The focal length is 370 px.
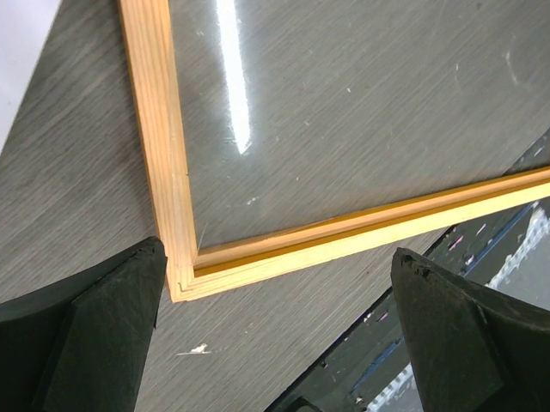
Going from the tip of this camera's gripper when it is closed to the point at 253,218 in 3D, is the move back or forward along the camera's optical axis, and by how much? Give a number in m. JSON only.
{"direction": "forward", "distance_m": 0.085}

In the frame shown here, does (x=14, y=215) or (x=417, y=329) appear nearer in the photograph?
(x=417, y=329)

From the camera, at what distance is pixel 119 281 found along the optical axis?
106 millimetres

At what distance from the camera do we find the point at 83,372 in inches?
3.50

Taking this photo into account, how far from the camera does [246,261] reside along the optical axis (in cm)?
22.6

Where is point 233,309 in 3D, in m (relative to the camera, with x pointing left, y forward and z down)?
(0.028, 0.254, 0.071)

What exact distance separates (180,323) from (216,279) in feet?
0.156

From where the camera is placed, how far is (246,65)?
0.197 m

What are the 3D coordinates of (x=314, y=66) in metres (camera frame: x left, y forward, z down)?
(-0.023, 0.214, -0.081)

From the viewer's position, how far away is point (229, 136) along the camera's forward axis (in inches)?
8.15

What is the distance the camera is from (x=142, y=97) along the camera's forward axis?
16.6cm

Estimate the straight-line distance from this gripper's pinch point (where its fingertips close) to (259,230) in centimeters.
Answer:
9.1

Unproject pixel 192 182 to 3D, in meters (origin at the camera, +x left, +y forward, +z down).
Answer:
(0.046, 0.208, -0.013)

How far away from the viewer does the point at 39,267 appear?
19.0cm

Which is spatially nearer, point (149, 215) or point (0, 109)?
point (0, 109)

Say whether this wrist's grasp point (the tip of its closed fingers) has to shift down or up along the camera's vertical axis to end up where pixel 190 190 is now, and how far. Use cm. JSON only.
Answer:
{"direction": "up", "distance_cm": 2.7}

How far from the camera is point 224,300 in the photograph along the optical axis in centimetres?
24.9

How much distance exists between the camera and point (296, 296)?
277 mm

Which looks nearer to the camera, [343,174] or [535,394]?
[535,394]

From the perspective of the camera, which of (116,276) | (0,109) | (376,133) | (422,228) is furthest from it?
(422,228)

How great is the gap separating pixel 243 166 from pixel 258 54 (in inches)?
2.44

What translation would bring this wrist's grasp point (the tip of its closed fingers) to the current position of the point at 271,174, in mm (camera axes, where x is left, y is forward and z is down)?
(5, 79, -38)

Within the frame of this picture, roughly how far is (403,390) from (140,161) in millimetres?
365

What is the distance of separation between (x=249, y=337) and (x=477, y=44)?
270 mm

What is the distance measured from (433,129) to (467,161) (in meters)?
0.058

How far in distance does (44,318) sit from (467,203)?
30.2 cm

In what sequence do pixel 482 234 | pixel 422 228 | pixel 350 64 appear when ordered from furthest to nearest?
pixel 482 234, pixel 422 228, pixel 350 64
